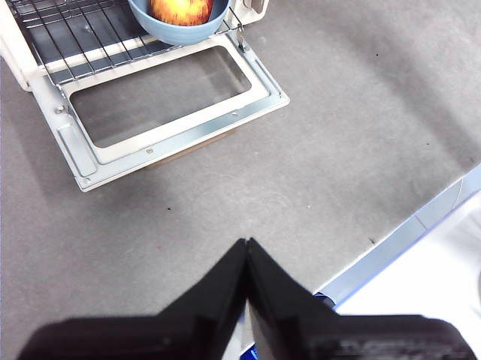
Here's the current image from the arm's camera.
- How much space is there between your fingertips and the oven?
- 41.7cm.
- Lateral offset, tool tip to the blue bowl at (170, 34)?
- 8.7cm to the left.
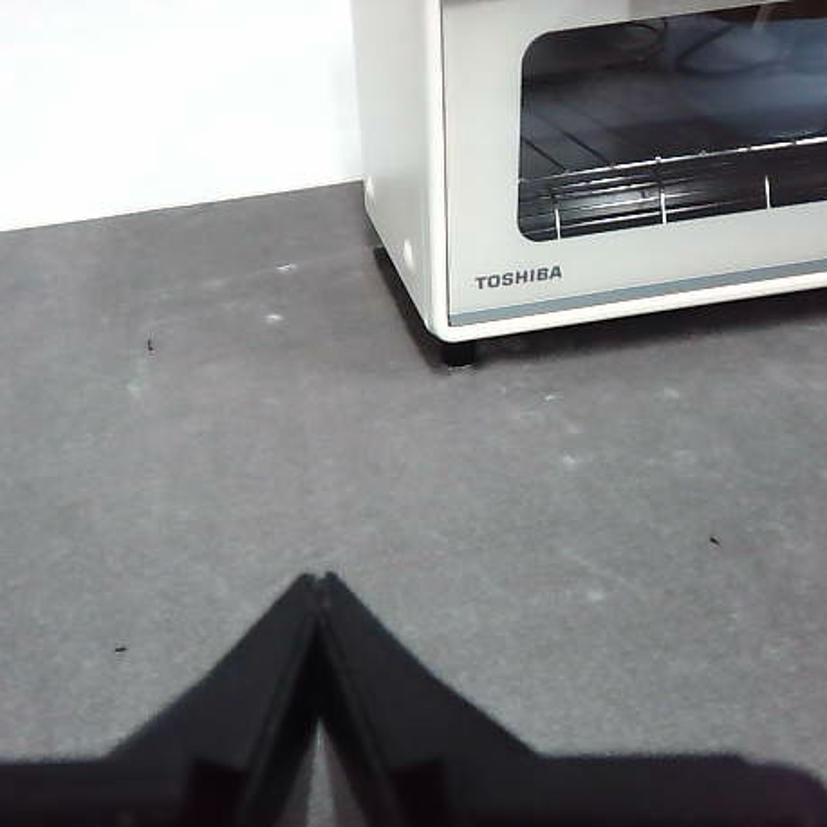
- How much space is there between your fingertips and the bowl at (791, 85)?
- 35.7cm.
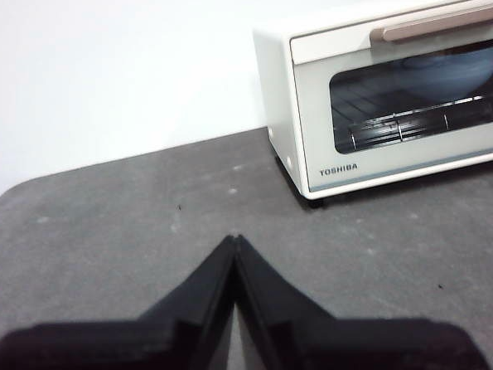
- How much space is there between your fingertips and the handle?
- 30.3cm.
